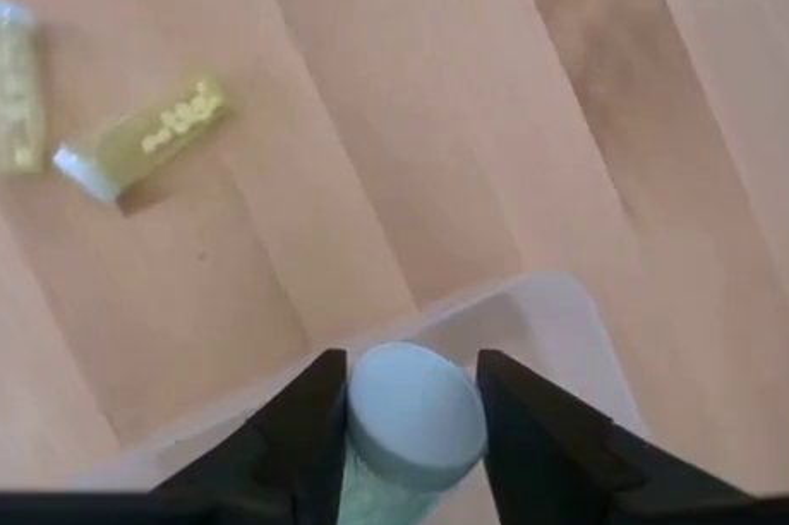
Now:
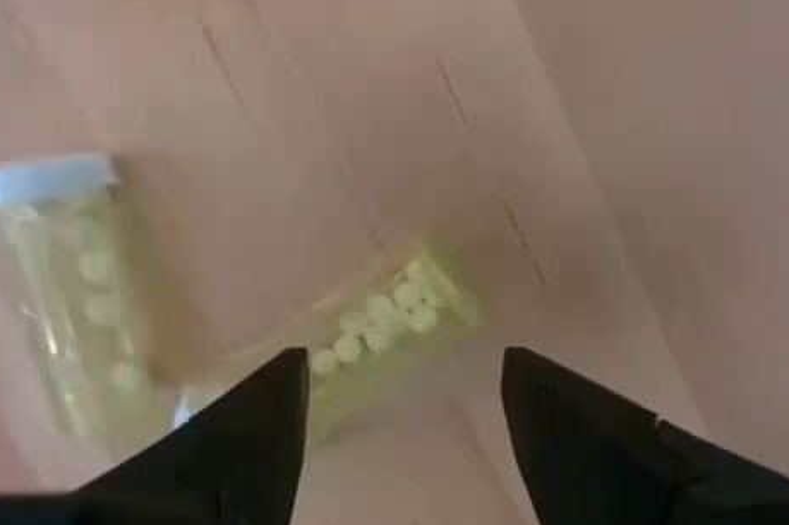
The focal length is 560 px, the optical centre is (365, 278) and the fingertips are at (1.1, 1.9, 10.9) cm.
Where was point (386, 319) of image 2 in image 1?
[186, 117]
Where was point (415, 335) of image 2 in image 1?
[201, 123]
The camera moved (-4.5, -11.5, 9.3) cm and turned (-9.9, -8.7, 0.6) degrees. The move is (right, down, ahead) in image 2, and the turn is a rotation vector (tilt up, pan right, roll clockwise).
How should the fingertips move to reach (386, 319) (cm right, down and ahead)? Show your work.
Match in image 1: (186, 117)
Lens distortion: small
With the camera's turn undone = (186, 117) rotated by (9.9, 8.7, -0.6) degrees = (265, 15)
Shift in y = 15 - 319 = -304 px
Pixels from centre = 15 - 278 = -263 px
Depth = (focal length * move down - pixels from centre * move ahead) / shift = (560 * (-11.5) - (-263) * 9.3) / (-304) = (-6440 - (-2445.9)) / (-304) = -3994.1 / (-304) = 13.1 cm
Right of the camera = (x - centre x) * depth / focal length = (386 - 365) * 13.1 / 560 = 0.5 cm
Down from the camera = (y - centre y) * depth / focal length = (319 - 278) * 13.1 / 560 = 1.0 cm
From the fingertips = (right, down, depth) - fingertips = (0.5, 1.0, 13.1) - (1.1, 1.9, 10.9) = (-0.6, -0.9, 2.2) cm
Would closing now pinch that exact spot? no
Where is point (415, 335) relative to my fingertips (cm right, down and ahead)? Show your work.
Match in image 1: (201, 123)
Lens distortion: small
With the camera's turn undone = (201, 123) rotated by (9.9, 8.7, -0.6) degrees = (281, 21)
Shift in y = 21 - 335 = -314 px
Pixels from centre = 21 - 278 = -257 px
Depth = (focal length * move down - pixels from centre * move ahead) / shift = (560 * (-11.5) - (-257) * 9.3) / (-314) = (-6440 - (-2390.1)) / (-314) = -4049.9 / (-314) = 12.9 cm
Right of the camera = (x - centre x) * depth / focal length = (415 - 365) * 12.9 / 560 = 1.2 cm
Down from the camera = (y - centre y) * depth / focal length = (335 - 278) * 12.9 / 560 = 1.3 cm
From the fingertips = (right, down, depth) - fingertips = (1.2, 1.3, 12.9) - (1.1, 1.9, 10.9) = (0.1, -0.6, 2.0) cm
Would closing now pinch that exact spot? no
